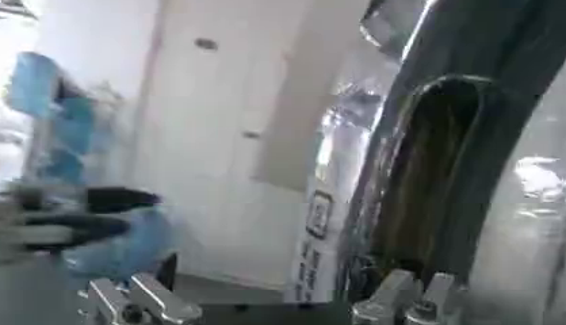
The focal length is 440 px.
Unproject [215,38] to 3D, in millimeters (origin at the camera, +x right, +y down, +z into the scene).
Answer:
(-475, -867, 3053)

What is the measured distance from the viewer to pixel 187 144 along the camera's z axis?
10.025ft

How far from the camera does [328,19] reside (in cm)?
138.2

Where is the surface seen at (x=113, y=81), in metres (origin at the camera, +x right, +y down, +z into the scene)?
(-1.165, -0.550, 2.916)

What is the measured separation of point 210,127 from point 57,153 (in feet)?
3.354

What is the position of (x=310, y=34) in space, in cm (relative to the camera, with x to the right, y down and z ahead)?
(8.2, -39.3, 136.4)

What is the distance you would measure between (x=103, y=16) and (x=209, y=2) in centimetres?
73.7

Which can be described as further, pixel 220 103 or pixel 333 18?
pixel 220 103

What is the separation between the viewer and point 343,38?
4.629ft

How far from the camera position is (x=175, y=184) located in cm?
304.7

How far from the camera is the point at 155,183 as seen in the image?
3.015 m

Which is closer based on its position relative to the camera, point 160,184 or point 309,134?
point 309,134

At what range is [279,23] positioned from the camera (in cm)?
312.2

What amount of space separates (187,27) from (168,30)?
0.436 ft

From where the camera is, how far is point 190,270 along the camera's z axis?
3.053 m

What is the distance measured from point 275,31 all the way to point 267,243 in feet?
4.893

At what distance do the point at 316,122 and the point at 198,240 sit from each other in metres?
1.902

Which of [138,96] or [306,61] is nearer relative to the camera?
[306,61]

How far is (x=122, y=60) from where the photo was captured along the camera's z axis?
292.7 centimetres

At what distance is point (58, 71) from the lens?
8.951ft

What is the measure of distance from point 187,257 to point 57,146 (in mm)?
1147
